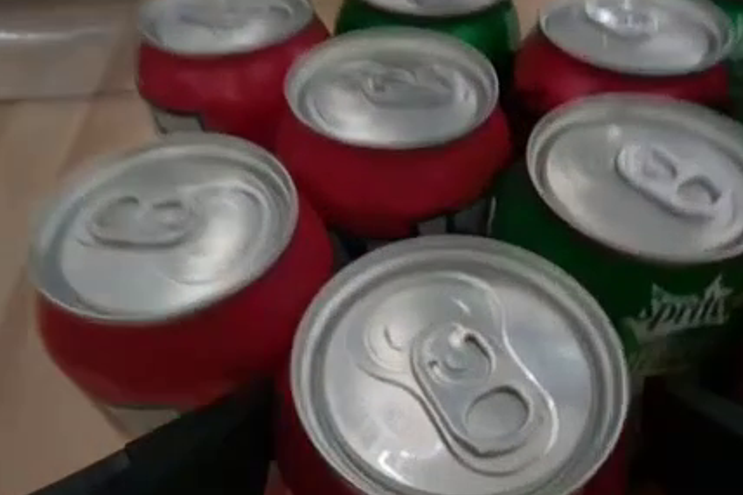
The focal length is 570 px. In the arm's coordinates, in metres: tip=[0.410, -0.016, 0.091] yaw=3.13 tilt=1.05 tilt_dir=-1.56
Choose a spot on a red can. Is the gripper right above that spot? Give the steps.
Red can: at (453, 396)
Where the gripper would land: (449, 398)
Offset right in the image ≈ -0.001 m
Offset up in the image ≈ -0.011 m
Image right, in the arm's axes = (cos(yaw), sin(yaw)) = (cos(3.13), sin(3.13)) = (-1.000, 0.012)
Image up, in the arm's axes = (-sin(yaw), cos(yaw)) = (-0.012, -1.000)
Move = offset right · image right + offset up · image up = -0.001 · (-1.000, 0.012) + (-0.011) · (-0.012, -1.000) = (0.001, 0.011) m
Target = tip + move = (0.410, -0.016) + (0.001, 0.011) = (0.411, -0.005) m
Length of the move = √(0.001² + 0.011²) = 0.011 m
Lined up (within 0.02 m)? 0.011 < 0.02, so yes
